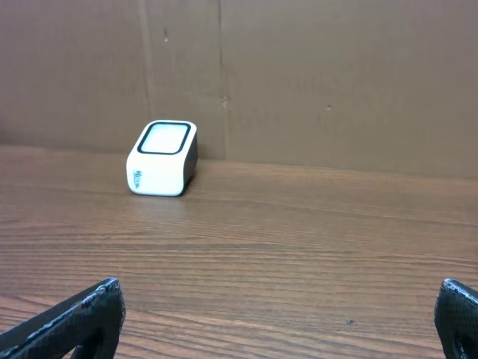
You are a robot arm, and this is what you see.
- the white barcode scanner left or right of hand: Left.
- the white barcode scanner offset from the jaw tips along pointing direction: 396 mm.
